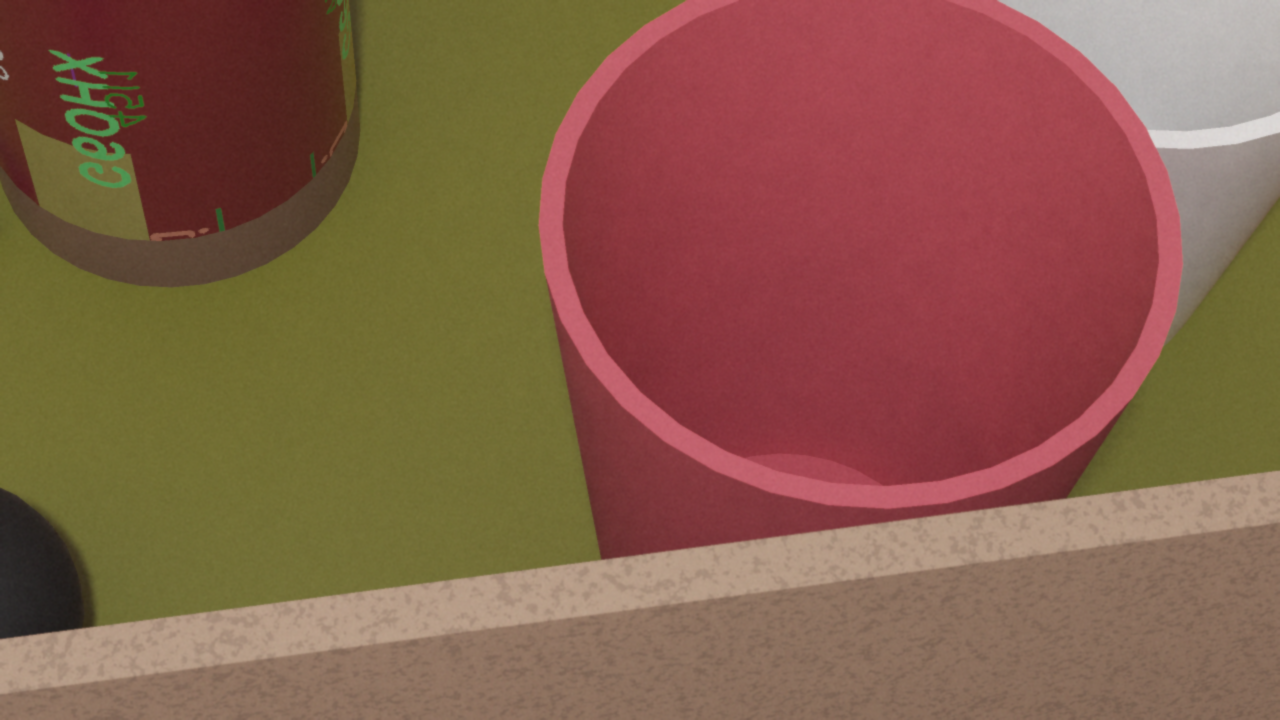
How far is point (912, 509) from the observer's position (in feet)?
1.056

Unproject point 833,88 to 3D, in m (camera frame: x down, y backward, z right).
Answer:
(-0.038, -0.377, 0.027)

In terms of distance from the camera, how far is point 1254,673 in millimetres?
292

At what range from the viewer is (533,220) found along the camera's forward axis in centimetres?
47.6

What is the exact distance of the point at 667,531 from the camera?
35.1 centimetres

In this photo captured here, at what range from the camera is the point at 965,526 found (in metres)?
0.257

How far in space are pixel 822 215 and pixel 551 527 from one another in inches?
3.12

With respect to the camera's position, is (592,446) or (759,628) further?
(592,446)

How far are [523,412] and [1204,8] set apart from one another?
13.4 cm

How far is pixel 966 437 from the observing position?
1.373 feet

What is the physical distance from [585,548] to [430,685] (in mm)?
185

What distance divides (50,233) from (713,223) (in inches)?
5.17

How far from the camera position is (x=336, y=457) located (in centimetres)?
45.0

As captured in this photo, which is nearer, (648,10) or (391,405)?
(391,405)

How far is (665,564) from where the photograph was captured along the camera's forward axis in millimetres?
254

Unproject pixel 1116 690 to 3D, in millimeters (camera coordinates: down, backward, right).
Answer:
(36, -290, 51)

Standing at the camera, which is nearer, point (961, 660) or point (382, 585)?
point (961, 660)
